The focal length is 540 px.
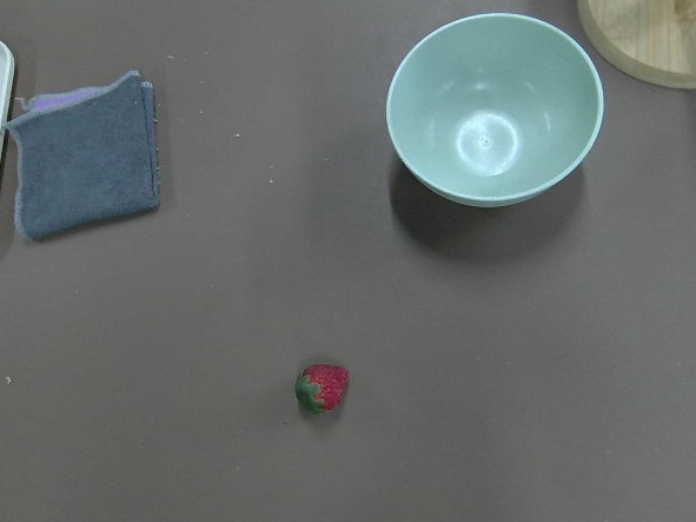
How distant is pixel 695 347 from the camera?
0.338 metres

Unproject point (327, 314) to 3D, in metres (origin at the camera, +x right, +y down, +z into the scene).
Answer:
(-0.014, 0.038, 0.388)

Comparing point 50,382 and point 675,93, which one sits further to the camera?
point 50,382

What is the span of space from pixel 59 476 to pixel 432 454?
270 mm

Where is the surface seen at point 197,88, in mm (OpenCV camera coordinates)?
(-128, -146, 462)

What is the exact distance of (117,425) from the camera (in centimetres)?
39.6

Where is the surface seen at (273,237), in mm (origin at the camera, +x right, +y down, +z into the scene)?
(-56, -18, 412)

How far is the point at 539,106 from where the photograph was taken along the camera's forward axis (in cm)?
37.9

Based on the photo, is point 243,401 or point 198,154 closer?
point 243,401

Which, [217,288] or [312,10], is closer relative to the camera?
[217,288]

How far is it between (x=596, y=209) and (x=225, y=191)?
273 mm

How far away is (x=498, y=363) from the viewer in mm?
358

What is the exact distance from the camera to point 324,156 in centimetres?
42.2

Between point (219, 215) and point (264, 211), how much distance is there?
37 mm

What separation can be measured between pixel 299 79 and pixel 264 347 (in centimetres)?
21.8

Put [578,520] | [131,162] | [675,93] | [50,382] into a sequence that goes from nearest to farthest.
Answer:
1. [578,520]
2. [675,93]
3. [50,382]
4. [131,162]

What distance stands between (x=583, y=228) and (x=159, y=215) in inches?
12.52

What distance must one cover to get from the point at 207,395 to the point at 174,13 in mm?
338

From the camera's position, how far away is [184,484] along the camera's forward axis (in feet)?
1.233

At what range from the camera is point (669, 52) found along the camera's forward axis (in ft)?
1.248

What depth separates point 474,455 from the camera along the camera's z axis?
1.135ft

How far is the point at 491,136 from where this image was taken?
0.391m

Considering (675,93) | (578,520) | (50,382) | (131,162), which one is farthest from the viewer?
(131,162)
